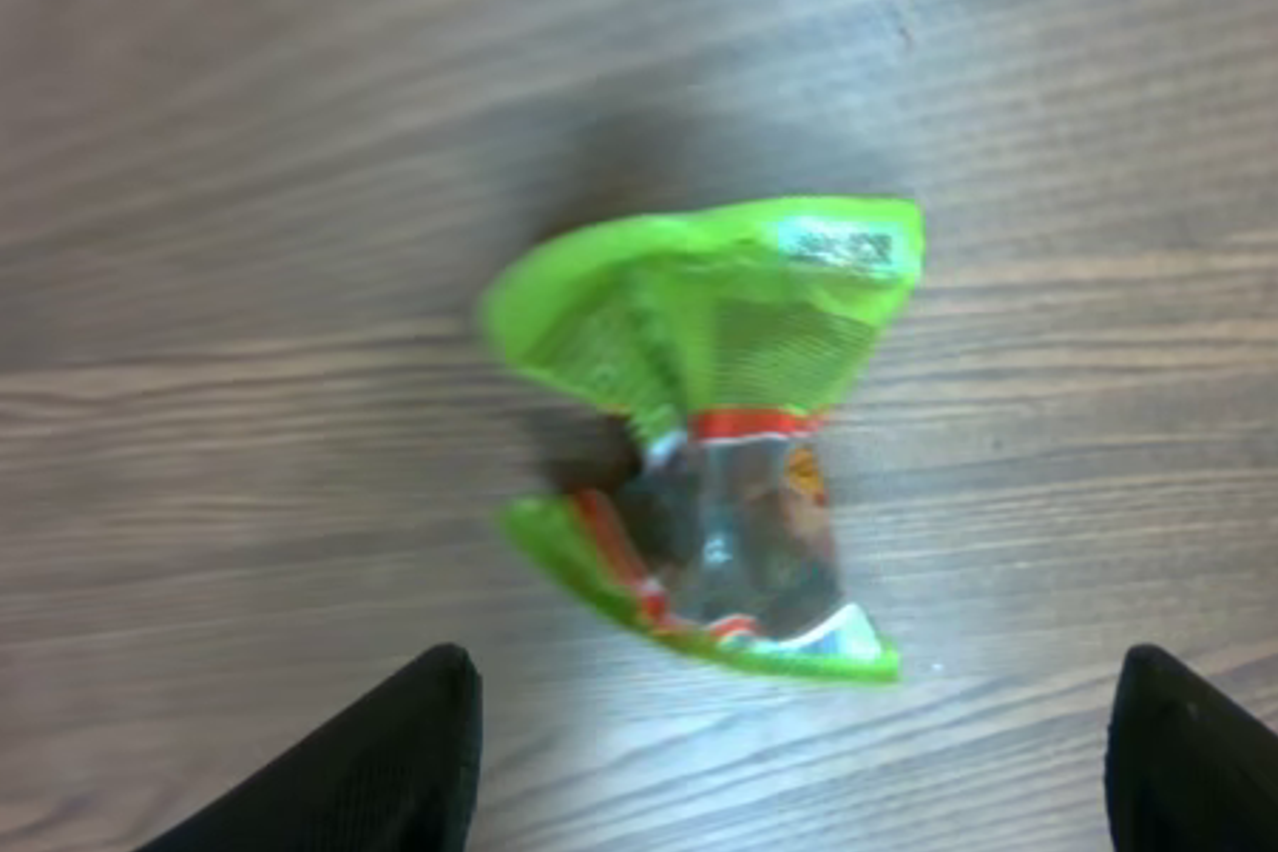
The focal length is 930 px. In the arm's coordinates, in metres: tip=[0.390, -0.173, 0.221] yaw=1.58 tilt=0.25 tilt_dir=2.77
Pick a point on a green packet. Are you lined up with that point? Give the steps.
Green packet: at (700, 322)
Spot straight below the gripper: (719, 347)
Gap right in the image ≈ -0.006 m
Gap up in the image ≈ 0.007 m
Image right, in the arm's axes = (cos(yaw), sin(yaw)) = (cos(1.58), sin(1.58)) = (-0.009, 1.000)
Image up, in the arm's axes = (-sin(yaw), cos(yaw)) = (-1.000, -0.009)
Move = gap right × image right + gap up × image up = -0.006 × (-0.009, 1.000) + 0.007 × (-1.000, -0.009) = (-0.007, -0.006) m
Goal = tip + move = (0.390, -0.173) + (-0.007, -0.006) = (0.383, -0.179) m
Length of the move = √((-0.007)² + (-0.006)²) = 0.009 m
Lined up (within 0.02 m)? 0.009 < 0.02, so yes
